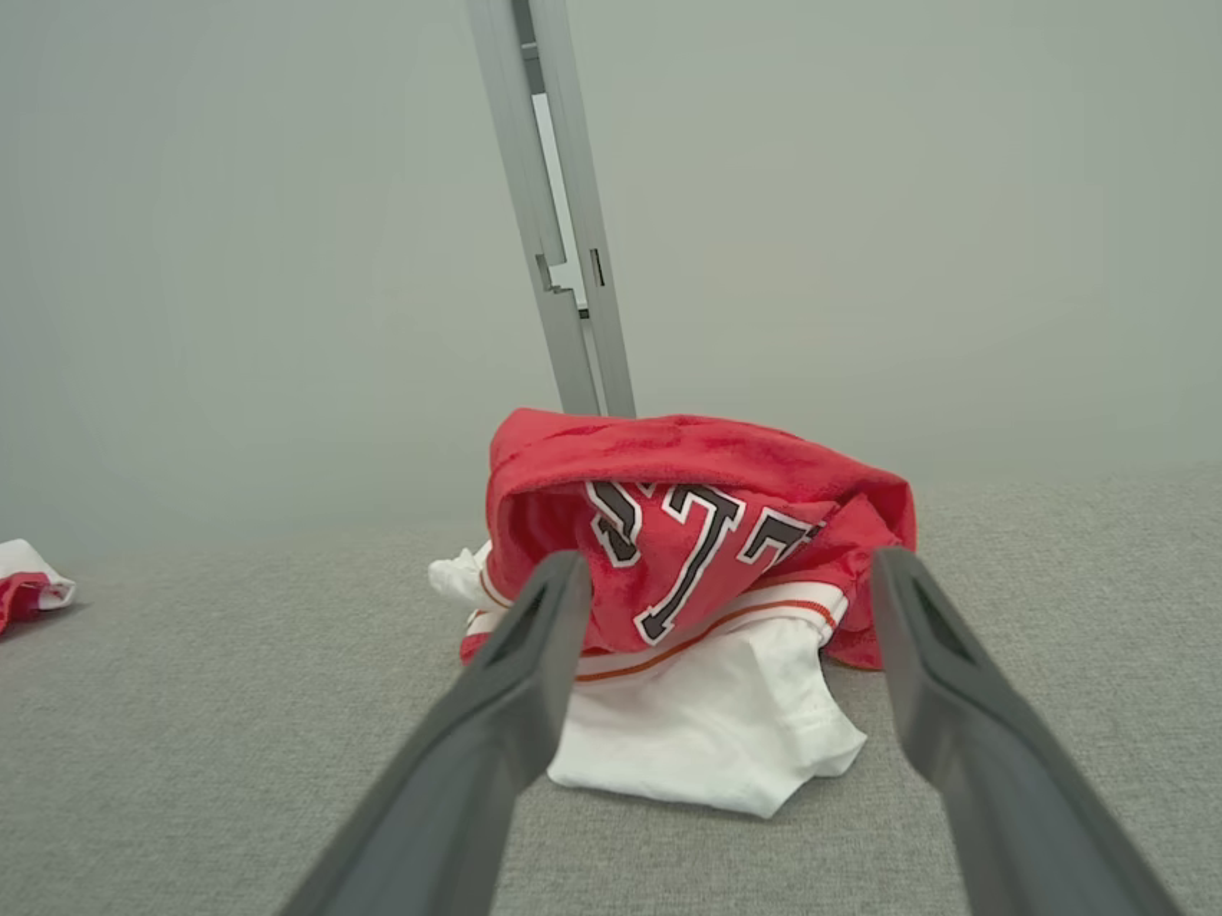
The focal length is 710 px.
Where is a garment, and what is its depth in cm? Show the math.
Location: (725, 521)
Opposite edges: (634, 792), (694, 417)
Size in the image = sqrt((694 - 634)^2 + (792 - 417)^2) = 380 px
Physical size: about 13.3 cm
Distance = focal length * physical size / size in the image = 710 * 13.3 / 380 = 24.9 cm
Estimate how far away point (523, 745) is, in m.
0.083
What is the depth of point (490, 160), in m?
0.648
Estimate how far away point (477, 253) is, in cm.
68.8
